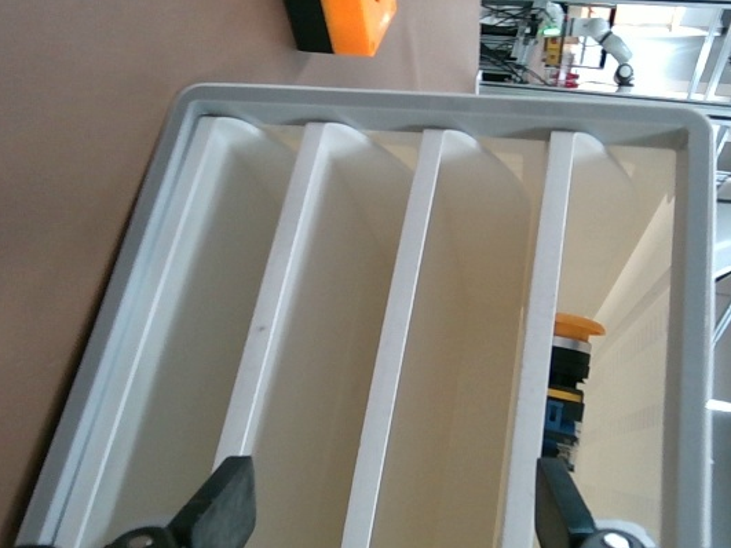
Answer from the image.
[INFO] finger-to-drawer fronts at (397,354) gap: 91 mm
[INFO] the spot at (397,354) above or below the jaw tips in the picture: above
